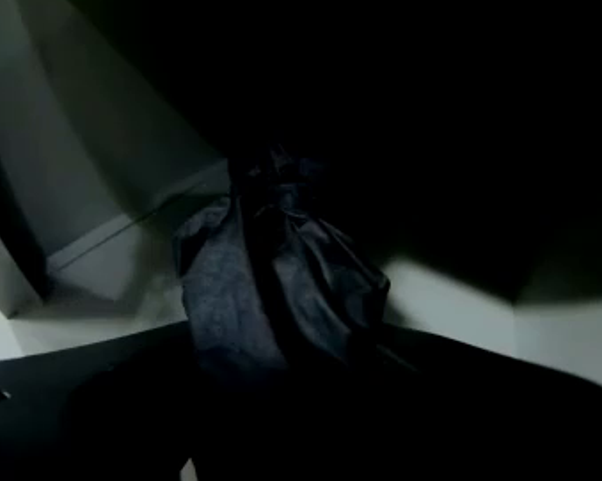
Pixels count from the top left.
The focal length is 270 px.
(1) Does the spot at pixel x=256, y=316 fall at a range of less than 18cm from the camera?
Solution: Yep.
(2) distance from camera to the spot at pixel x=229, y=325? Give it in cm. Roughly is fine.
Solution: 9cm or so.
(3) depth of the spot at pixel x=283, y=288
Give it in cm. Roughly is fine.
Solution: It's roughly 10cm from the lens.
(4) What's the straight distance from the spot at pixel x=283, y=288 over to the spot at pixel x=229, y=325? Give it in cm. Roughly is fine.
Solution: My estimate is 2cm.
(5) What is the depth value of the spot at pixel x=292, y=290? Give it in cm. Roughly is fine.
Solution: Somewhere near 10cm.
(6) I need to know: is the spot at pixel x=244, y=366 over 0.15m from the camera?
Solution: Nope.
